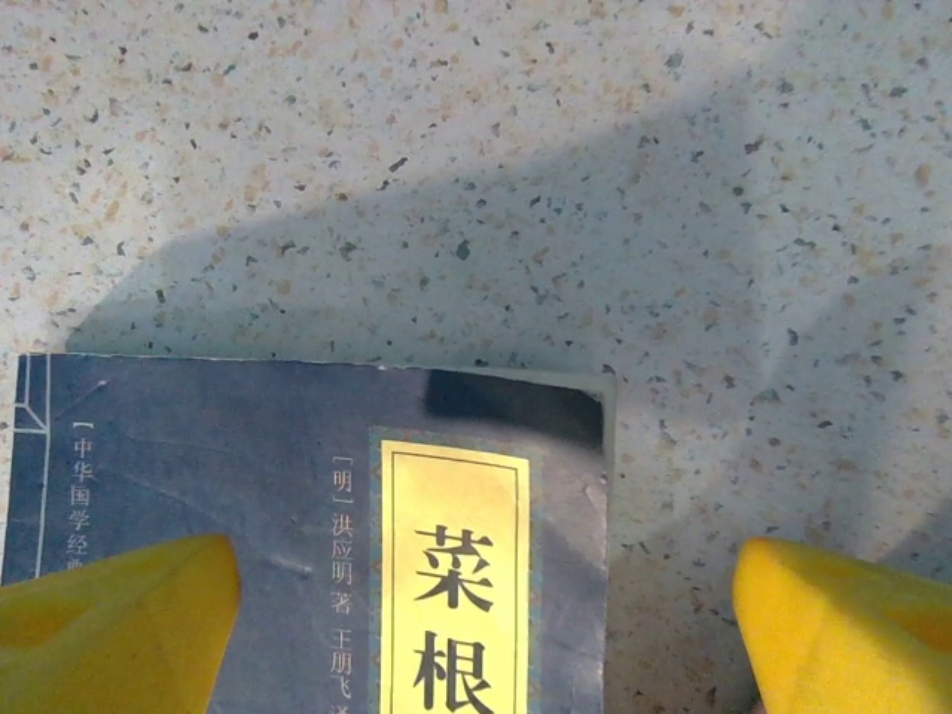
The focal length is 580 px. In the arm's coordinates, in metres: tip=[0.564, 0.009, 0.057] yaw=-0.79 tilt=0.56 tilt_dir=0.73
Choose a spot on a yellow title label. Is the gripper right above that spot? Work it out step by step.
Yellow title label: at (455, 625)
Going straight down, the gripper lands at: (481, 545)
Gap right in the picture: about -0.006 m
Gap up in the picture: about -0.016 m
Picture right, in the arm's axes = (cos(yaw), sin(yaw)) = (cos(-0.79), sin(-0.79)) = (0.704, -0.710)
Picture up, in the arm's axes = (-sin(yaw), cos(yaw)) = (0.710, 0.704)
Move = gap right * picture right + gap up * picture up = -0.006 * (0.704, -0.710) + (-0.016) * (0.710, 0.704) = (-0.016, -0.007) m
Target = tip + move = (0.564, 0.009) + (-0.016, -0.007) = (0.548, 0.002) m
Length of the move = sqrt((-0.016)^2 + (-0.007)^2) = 0.017 m
Lined up (within 0.02 m)? 0.017 < 0.02, so yes
